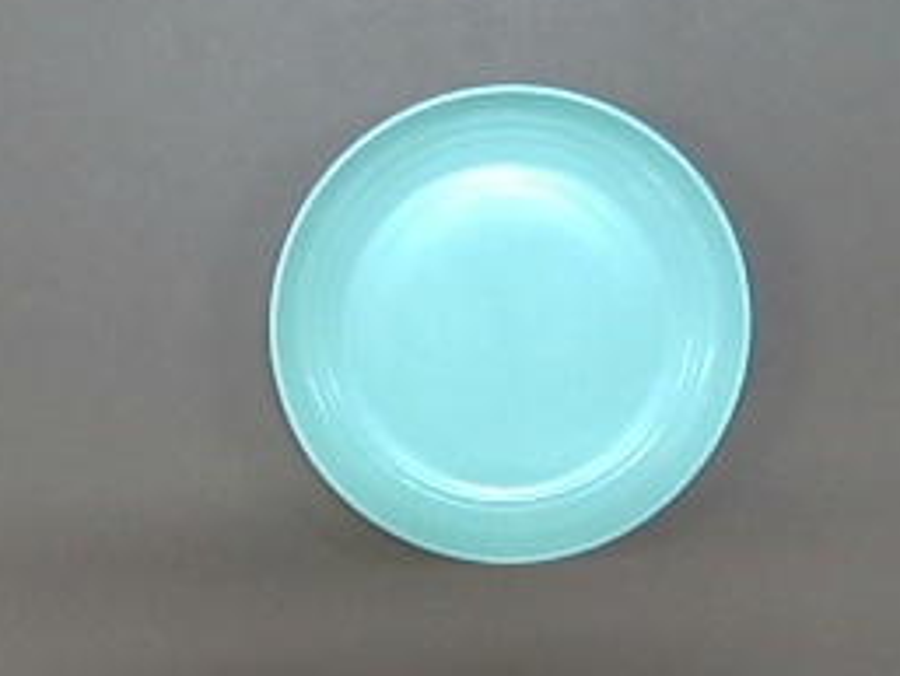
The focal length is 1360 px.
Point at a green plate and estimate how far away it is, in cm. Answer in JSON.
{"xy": [513, 281], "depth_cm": 57.6}
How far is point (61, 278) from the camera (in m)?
0.584
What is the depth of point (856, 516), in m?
0.594
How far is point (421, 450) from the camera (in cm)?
58.6
